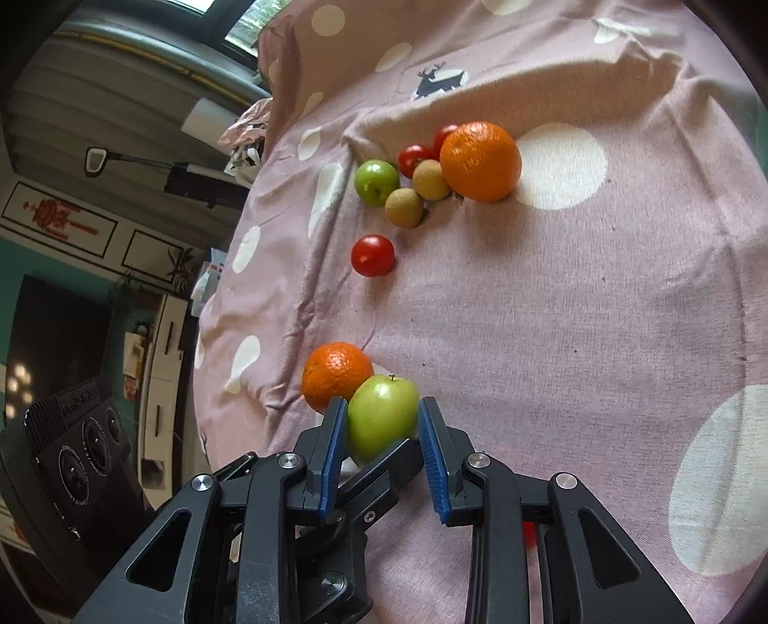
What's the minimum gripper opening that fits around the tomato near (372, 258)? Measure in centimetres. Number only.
2.8
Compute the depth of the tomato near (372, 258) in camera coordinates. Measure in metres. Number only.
0.180
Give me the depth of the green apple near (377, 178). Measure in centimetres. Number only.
18.8
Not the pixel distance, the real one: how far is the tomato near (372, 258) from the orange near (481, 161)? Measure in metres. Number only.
0.088
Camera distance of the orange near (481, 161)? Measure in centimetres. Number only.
12.5
